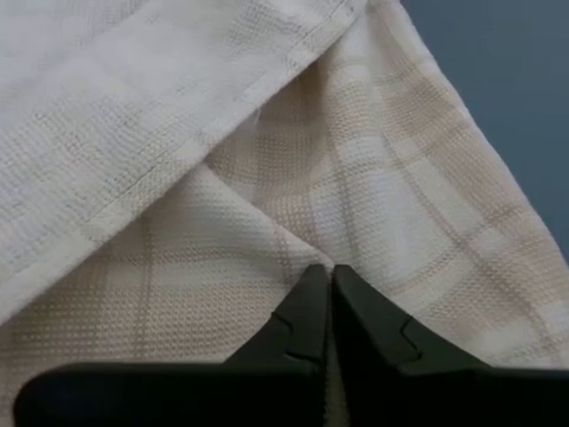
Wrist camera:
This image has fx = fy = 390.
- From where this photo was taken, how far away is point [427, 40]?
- About 16.4 centimeters.
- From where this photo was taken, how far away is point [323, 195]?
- About 12.6 centimeters.
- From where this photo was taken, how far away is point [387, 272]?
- About 11.6 centimeters.
